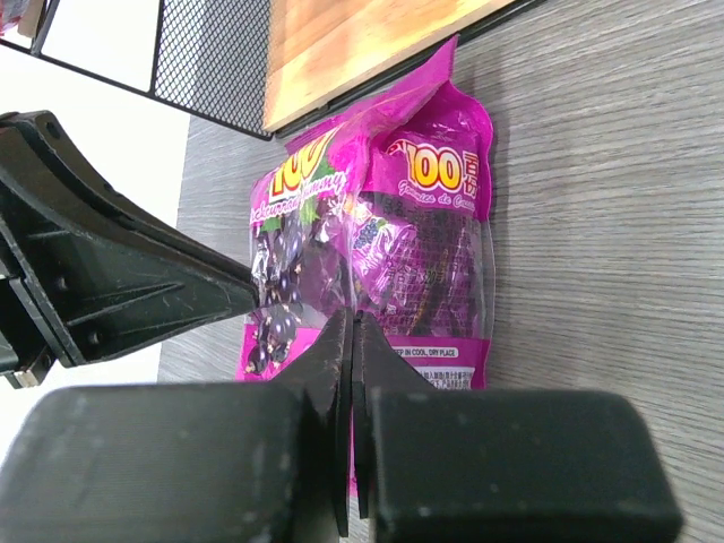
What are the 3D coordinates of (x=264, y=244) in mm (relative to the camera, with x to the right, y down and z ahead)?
(-48, -12, 212)

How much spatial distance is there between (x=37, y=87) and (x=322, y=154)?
1.483ft

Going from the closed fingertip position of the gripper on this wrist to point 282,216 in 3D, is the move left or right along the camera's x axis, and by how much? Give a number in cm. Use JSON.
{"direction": "left", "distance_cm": 3.4}

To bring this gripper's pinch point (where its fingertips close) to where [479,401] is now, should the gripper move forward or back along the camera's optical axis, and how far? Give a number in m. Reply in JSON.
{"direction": "back", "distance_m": 0.115}

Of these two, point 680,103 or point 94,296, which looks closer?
point 680,103

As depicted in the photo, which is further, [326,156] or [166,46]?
[166,46]

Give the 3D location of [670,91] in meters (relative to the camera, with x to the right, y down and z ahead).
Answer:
(0.107, -0.063, 0.153)

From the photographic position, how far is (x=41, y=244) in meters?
0.173

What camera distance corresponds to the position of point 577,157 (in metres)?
0.174

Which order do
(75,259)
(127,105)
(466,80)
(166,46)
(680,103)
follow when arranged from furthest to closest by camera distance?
(127,105) > (166,46) > (466,80) > (75,259) > (680,103)

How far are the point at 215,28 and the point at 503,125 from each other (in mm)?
236

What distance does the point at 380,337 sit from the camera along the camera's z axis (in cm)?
11.7

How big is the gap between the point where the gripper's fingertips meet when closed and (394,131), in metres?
0.074

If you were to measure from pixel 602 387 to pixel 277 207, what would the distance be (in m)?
0.151

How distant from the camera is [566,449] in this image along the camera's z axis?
3.2cm

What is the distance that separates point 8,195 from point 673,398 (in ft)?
0.792

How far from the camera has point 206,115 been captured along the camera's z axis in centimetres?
31.6

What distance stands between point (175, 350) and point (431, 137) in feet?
1.282

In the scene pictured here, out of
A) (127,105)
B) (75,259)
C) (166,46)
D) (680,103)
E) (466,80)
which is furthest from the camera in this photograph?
(127,105)

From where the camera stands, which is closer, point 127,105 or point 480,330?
point 480,330

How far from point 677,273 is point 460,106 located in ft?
0.344

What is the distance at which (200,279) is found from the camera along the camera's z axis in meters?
0.201

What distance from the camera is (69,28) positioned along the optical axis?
0.885ft

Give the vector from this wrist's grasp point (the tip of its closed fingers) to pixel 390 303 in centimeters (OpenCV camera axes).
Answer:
(1.2, -0.7, 0.3)

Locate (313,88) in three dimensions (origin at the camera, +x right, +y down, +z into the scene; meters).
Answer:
(-0.033, -0.121, 0.294)

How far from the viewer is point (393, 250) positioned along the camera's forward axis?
15.4 cm

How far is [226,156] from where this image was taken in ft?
1.367
